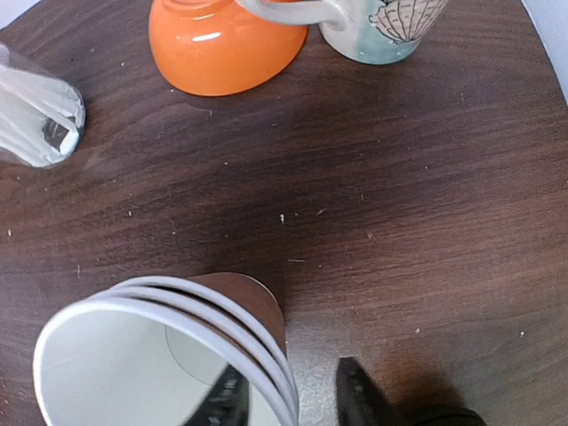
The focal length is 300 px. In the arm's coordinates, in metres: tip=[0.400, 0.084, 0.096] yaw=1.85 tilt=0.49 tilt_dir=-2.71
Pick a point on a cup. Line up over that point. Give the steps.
Cup: pixel (371, 31)
Spot straight below the gripper: (293, 372)
Gap right in the picture ≈ 0.043 m
Gap up in the picture ≈ 0.155 m
Picture right, in the arm's axes = (cos(yaw), sin(yaw)) = (cos(1.85), sin(1.85)) = (-0.276, 0.961)
Picture up, in the arm's axes = (-sin(yaw), cos(yaw)) = (-0.961, -0.276)
Move = gap right × picture right + gap up × picture up = 0.043 × (-0.276, 0.961) + 0.155 × (-0.961, -0.276) = (-0.161, -0.001) m
New position = tip + move = (0.400, 0.084) + (-0.161, -0.001) = (0.239, 0.083) m
Distance to move = √((-0.161)² + (-0.001)²) = 0.161 m
Lined up before the move (within 0.02 m)? 0.161 ≥ 0.02, so no
